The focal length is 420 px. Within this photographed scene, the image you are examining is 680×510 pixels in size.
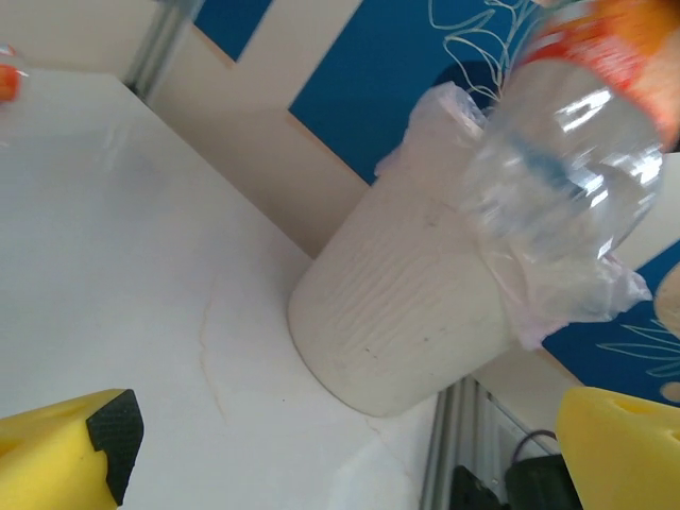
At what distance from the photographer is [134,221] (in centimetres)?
46.5

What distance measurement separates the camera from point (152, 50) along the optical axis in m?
0.675

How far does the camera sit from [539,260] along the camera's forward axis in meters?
0.339

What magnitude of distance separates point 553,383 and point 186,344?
58.1 centimetres

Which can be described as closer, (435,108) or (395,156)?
(435,108)

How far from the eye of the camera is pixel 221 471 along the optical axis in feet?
1.097

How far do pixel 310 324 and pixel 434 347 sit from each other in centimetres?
14.2

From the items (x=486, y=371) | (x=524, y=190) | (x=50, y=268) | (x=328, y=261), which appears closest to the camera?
(x=524, y=190)

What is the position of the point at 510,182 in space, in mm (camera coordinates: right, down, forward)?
(130, -55, 320)

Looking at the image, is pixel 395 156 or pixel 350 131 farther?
pixel 350 131

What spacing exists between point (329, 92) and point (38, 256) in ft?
1.456

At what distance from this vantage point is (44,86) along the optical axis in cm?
52.6

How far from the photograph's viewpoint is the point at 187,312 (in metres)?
0.424

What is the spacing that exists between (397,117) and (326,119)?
11.2 cm

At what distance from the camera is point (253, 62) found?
65.6cm

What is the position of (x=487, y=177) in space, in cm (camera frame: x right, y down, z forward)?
(11.5, -6.0, 32.8)

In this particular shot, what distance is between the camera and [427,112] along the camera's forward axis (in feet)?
1.286

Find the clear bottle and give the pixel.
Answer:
(563, 139)
